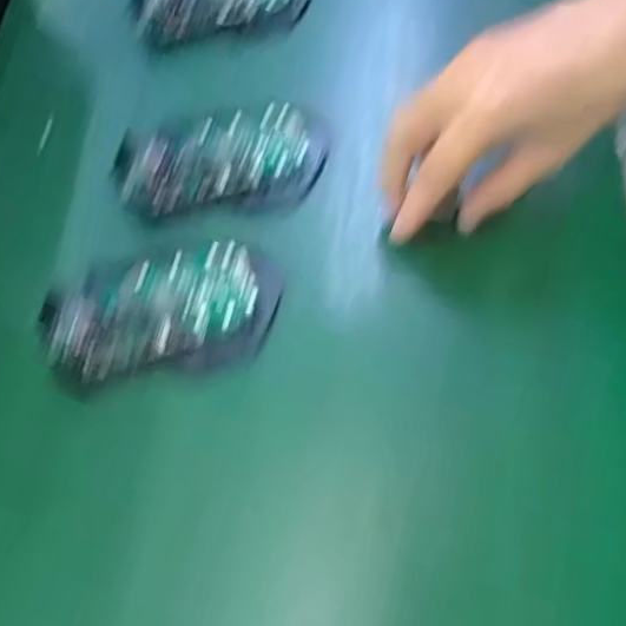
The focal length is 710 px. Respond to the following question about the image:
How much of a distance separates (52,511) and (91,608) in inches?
2.95

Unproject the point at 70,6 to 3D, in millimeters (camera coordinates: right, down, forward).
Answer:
(-254, -320, 742)

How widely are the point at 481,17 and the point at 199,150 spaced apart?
2.420 feet

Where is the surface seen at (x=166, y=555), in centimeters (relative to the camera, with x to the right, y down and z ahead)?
(-10.9, 18.0, 53.2)

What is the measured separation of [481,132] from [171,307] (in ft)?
0.555

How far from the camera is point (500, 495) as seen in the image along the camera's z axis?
1.708 feet

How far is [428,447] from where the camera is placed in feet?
1.722

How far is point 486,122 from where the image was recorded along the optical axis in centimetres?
31.1

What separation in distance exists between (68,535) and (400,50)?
810mm

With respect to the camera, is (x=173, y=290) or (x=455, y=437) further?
(x=455, y=437)

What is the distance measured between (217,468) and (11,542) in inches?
6.08

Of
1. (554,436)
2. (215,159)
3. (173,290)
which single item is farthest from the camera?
(554,436)

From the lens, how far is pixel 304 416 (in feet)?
1.763

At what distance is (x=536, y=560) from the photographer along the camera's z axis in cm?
51.4

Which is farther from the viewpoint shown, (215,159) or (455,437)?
(455,437)

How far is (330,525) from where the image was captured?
0.537 metres

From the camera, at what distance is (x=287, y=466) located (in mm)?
543

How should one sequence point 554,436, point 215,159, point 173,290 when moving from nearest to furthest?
point 173,290, point 215,159, point 554,436

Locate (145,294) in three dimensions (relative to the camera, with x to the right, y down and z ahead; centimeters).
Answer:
(-8.5, -1.0, 36.2)

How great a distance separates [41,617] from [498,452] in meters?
0.342

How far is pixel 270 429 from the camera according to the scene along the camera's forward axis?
1.779 ft

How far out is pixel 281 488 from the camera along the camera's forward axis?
543 mm

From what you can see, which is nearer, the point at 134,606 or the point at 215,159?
the point at 215,159
